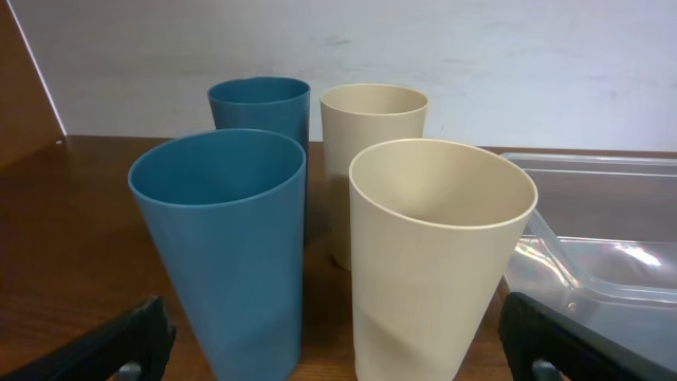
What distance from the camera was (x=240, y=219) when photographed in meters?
0.154

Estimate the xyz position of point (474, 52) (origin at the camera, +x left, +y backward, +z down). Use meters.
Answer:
(-0.218, -0.550, -0.224)

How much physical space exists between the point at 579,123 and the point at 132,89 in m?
0.802

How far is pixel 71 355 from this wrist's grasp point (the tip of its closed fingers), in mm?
58

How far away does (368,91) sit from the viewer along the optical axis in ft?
1.060

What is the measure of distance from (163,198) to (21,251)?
310 millimetres

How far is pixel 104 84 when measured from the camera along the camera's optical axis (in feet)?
2.046

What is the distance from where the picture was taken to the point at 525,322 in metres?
0.084

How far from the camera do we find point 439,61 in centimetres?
56.2

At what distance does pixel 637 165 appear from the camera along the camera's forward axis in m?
0.553

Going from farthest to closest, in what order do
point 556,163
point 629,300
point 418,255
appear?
1. point 556,163
2. point 629,300
3. point 418,255

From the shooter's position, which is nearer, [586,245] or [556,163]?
[586,245]

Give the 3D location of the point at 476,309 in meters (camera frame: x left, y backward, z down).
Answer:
(-0.065, -0.162, 0.056)

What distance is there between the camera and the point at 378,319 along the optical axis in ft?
0.574

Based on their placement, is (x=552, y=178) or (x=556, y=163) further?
(x=556, y=163)

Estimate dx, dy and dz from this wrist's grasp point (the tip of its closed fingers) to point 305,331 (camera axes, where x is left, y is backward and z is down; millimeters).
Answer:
(28, -193, 84)

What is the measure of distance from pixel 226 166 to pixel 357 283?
11.6 centimetres

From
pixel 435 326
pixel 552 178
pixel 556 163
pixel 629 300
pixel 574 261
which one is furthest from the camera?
pixel 556 163

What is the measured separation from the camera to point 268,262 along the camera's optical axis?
17.6 cm

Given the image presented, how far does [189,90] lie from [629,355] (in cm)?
67.8

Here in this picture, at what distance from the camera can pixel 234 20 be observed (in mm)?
554

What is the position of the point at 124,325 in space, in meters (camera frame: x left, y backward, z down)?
(0.047, -0.075, 0.030)

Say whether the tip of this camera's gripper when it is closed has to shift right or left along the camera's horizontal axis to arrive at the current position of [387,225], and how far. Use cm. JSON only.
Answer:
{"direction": "right", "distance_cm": 2.1}

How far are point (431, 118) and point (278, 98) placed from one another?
35.7 cm

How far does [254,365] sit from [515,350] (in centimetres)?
18.1

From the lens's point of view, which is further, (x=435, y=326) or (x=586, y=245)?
(x=586, y=245)

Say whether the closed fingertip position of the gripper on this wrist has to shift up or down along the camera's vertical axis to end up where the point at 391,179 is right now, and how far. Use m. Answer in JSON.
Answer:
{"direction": "up", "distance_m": 0.041}
